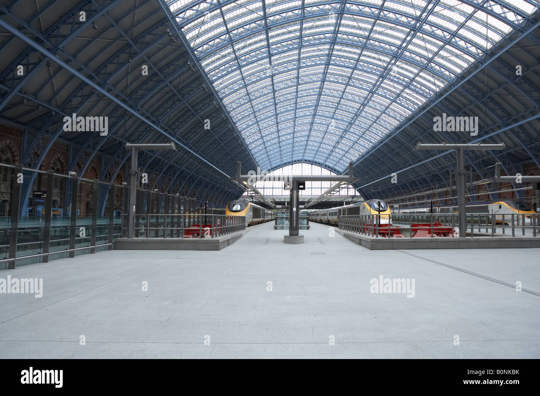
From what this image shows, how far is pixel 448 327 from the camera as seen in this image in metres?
4.46

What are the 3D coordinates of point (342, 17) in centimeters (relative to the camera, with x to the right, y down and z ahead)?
(663, -1642, 3053)

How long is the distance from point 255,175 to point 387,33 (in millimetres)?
22900

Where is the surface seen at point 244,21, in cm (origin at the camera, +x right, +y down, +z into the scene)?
(-203, -1425, 2711)

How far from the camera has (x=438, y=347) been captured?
3766 millimetres

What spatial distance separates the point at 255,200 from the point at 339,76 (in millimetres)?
21014

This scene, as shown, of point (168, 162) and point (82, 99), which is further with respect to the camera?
point (168, 162)

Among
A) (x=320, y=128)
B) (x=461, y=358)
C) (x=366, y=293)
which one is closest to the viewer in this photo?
(x=461, y=358)

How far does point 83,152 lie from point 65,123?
6028 millimetres

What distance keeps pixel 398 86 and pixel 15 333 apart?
44.0 metres

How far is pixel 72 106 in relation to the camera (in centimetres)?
2517

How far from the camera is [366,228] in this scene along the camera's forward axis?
19.0 m

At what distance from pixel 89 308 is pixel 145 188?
3907 cm

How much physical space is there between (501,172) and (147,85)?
145ft

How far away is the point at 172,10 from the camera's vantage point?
2262 cm

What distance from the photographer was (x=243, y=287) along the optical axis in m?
6.99

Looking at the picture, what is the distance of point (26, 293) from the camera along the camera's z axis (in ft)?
20.5

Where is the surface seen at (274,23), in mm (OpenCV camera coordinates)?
(400, -14600, 28109)

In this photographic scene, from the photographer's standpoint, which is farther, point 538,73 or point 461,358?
point 538,73

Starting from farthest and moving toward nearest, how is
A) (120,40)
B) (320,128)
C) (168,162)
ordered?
(320,128)
(168,162)
(120,40)

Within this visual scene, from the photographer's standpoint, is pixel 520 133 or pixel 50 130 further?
pixel 520 133

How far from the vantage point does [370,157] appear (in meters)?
67.2

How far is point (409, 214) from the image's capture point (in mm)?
16266
